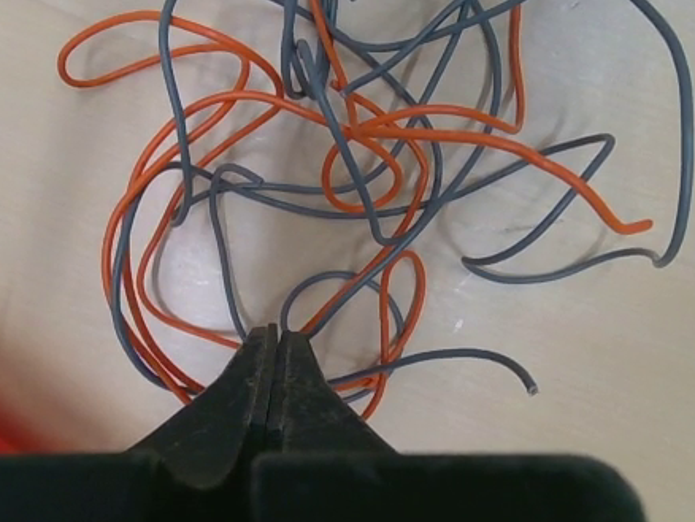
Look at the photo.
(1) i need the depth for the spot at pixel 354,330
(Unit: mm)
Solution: Maybe 175 millimeters.
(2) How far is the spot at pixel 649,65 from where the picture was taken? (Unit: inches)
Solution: It's about 6.3 inches away.
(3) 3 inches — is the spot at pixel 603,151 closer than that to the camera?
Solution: No.
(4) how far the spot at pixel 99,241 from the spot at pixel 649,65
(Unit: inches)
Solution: Roughly 5.9 inches.
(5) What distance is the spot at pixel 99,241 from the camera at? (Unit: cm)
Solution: Roughly 16.7 centimeters.
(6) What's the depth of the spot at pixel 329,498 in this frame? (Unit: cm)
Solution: The depth is 3.3 centimeters.
